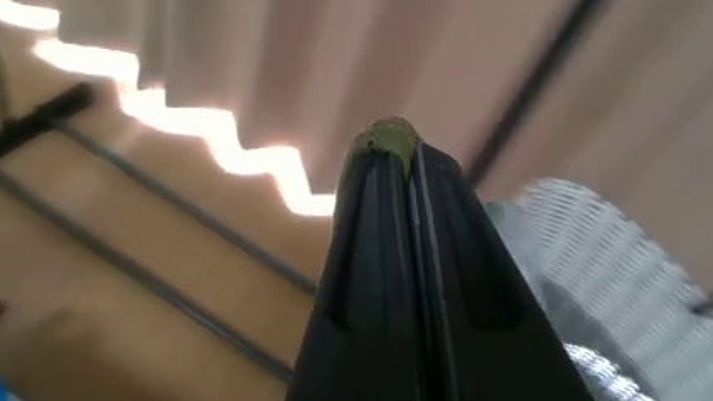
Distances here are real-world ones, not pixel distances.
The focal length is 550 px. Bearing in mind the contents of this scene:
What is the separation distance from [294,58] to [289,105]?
4.33 inches

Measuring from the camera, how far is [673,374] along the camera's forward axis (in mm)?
606

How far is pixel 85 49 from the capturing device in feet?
3.55

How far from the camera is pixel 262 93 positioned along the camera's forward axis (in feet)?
3.36

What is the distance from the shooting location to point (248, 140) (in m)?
1.08

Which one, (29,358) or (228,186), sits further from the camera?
(228,186)

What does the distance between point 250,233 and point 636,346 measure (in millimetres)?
619

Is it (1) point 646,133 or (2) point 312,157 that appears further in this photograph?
(2) point 312,157

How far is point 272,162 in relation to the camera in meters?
1.07

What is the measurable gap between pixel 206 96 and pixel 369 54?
37.8 centimetres

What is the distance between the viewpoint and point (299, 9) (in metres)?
0.86

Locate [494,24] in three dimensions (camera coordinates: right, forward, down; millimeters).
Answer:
(202, 785, -256)

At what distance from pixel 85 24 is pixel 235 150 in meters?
0.38

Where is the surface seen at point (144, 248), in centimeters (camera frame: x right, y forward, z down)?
(-34.5, 89.8, 7.8)

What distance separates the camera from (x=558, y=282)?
743mm

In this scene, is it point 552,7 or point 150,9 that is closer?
point 552,7

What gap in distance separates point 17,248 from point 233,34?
0.50 m

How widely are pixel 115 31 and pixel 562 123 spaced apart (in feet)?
2.74

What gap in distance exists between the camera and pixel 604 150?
849 millimetres

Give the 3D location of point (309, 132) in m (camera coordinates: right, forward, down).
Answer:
(-0.090, 1.056, -0.132)

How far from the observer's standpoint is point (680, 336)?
1.988 ft
